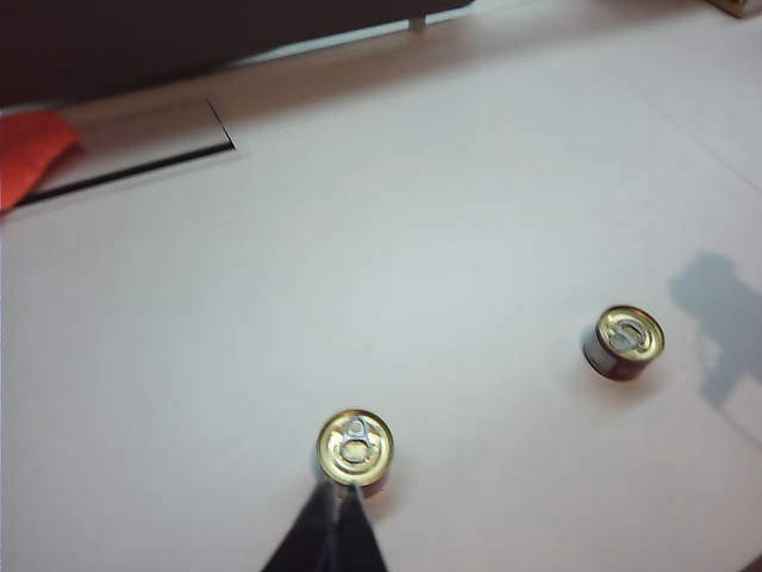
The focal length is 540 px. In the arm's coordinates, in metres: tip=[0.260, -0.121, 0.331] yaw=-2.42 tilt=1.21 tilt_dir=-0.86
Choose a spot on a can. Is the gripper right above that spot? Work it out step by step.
Can: pixel (625, 340)
Where the gripper would land: below the image
Gap right in the image ~ 0.210 m
Gap up in the image ~ 0.227 m
Image right, in the arm's axes = (cos(yaw), sin(yaw)) = (cos(-2.42), sin(-2.42)) = (-0.751, -0.661)
Image up, in the arm's axes = (-sin(yaw), cos(yaw)) = (0.661, -0.751)
Move = gap right * image right + gap up * image up = 0.210 * (-0.751, -0.661) + 0.227 * (0.661, -0.751) = (-0.008, -0.309) m
Target = tip + move = (0.260, -0.121) + (-0.008, -0.309) = (0.252, -0.430) m
Distance to move = sqrt((-0.008)**2 + (-0.309)**2) = 0.309 m
Lined up (within 0.02 m)? 0.309 >= 0.02, so no
